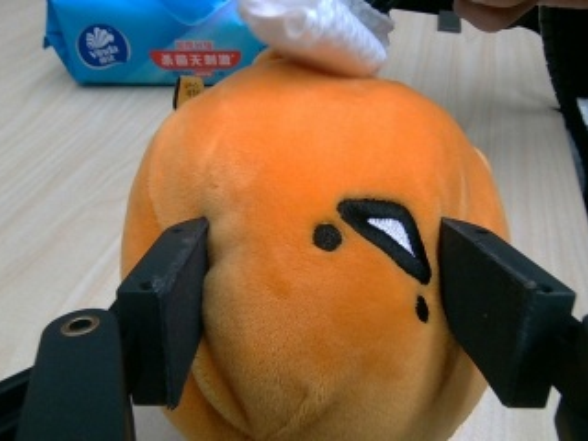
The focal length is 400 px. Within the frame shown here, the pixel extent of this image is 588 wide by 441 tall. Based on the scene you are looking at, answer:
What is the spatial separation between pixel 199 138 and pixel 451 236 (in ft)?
0.20

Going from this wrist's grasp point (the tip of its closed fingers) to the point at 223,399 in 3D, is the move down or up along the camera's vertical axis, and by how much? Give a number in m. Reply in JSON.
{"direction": "down", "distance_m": 0.027}

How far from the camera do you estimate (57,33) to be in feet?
0.86

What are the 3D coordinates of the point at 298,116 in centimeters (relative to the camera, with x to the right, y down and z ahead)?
(0.1, -2.4, 9.1)

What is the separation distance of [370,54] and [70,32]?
23.9 centimetres

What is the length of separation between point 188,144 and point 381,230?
0.155 feet

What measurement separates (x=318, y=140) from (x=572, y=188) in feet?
0.69

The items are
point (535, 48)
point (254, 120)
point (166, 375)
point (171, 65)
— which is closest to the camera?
point (166, 375)

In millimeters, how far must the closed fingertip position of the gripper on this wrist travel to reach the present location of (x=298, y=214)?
34

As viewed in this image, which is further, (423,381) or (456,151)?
(456,151)

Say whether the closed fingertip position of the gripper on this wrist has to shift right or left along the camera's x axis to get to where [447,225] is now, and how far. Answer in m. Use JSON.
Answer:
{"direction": "right", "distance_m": 0.025}

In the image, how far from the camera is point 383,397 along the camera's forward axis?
0.07m

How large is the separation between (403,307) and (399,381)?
1.4 centimetres

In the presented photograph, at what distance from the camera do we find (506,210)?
216 millimetres

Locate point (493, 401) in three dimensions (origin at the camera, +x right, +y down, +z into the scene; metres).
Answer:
(0.074, 0.067, 0.148)

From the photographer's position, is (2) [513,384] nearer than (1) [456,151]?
Yes

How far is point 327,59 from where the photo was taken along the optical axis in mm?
100

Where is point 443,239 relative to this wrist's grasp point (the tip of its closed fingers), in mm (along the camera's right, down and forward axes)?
(25, -3, -26)

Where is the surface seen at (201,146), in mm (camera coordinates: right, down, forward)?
(-21, -17, 89)

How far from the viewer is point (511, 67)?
1.067ft

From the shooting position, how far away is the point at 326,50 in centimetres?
9.8

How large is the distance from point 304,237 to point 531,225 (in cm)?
17.8

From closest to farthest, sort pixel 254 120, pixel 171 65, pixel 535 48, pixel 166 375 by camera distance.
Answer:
pixel 166 375 < pixel 254 120 < pixel 171 65 < pixel 535 48

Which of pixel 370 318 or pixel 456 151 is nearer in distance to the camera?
pixel 370 318

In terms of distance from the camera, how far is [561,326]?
64mm

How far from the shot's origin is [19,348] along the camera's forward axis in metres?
0.16

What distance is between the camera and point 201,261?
81 millimetres
